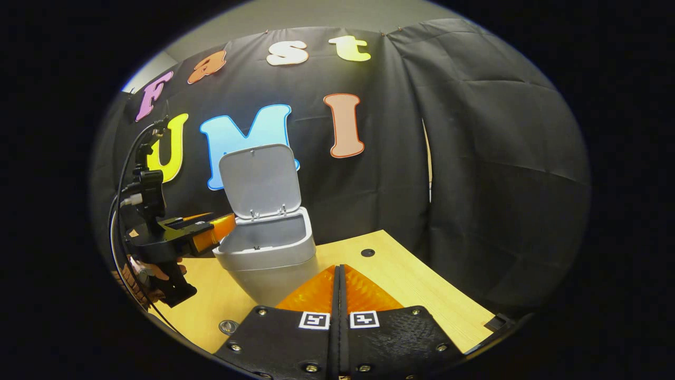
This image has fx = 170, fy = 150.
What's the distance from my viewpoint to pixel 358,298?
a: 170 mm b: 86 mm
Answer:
b
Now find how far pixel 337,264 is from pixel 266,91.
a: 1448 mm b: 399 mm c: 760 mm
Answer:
c
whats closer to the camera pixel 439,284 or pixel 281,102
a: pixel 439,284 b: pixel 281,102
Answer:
a
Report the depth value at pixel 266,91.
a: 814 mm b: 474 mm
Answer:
b
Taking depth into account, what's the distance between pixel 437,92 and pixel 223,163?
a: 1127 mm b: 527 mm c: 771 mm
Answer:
c
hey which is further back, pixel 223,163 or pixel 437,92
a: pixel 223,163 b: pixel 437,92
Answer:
b
